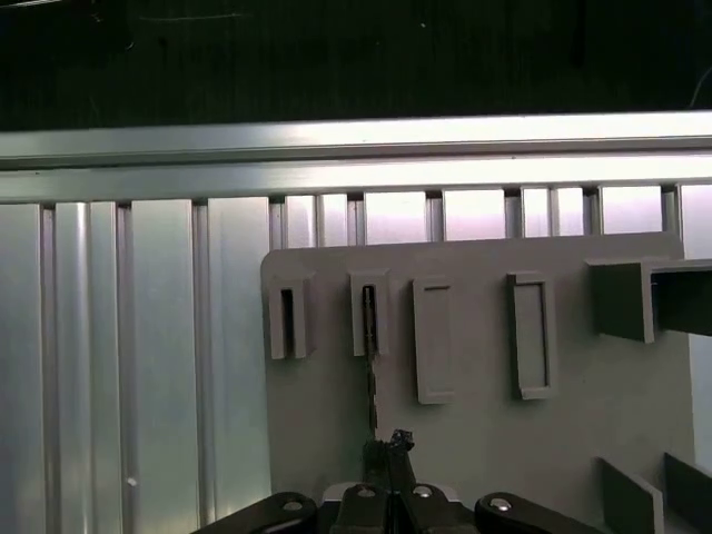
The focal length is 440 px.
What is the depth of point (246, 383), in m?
0.220
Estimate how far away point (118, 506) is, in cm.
22.3
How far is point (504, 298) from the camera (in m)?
0.214
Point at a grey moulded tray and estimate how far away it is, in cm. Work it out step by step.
Position in the image: (532, 405)
Edge pixels: (267, 383), (690, 383)
Apparent size = 690 - 267 = 423 px
True size ~ 20.7 cm
Depth = focal length * true size / apparent size = 440 * 20.7 / 423 = 21.5 cm
